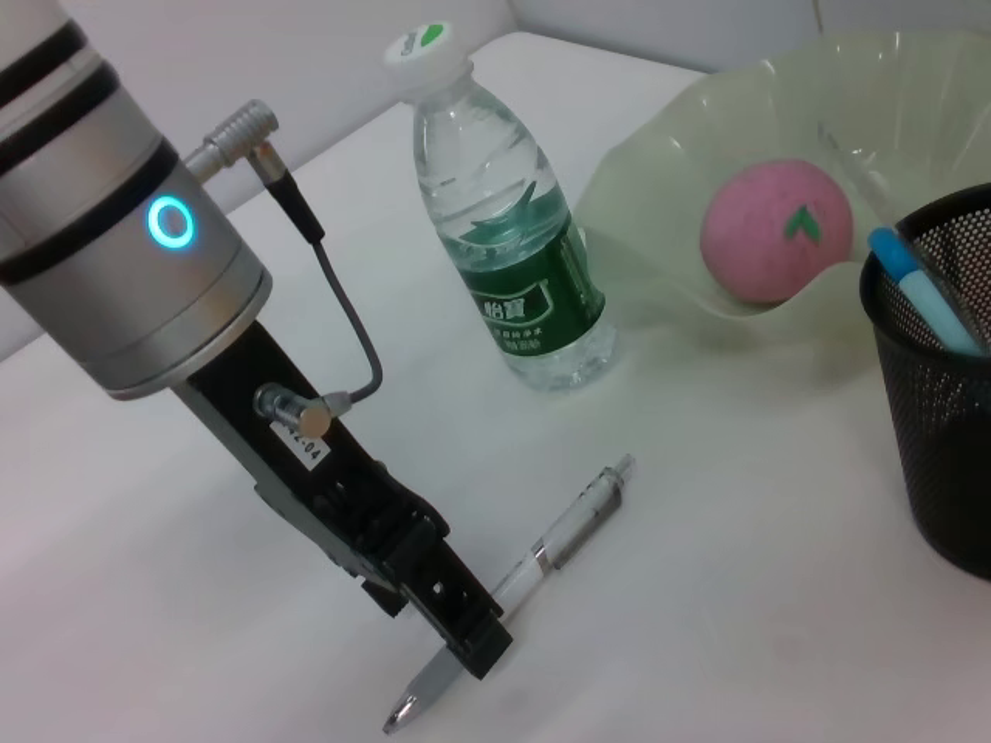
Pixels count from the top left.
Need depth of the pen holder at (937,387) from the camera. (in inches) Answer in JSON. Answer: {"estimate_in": 10.5}
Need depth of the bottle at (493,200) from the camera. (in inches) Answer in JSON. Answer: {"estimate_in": 15.7}
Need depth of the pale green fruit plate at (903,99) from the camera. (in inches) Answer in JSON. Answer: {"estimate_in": 18.5}
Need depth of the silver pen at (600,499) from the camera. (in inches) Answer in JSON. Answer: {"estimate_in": 15.5}
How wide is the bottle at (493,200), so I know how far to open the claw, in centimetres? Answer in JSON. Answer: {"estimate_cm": 5.6}
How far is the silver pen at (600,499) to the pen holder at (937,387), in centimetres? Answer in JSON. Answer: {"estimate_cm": 16.0}
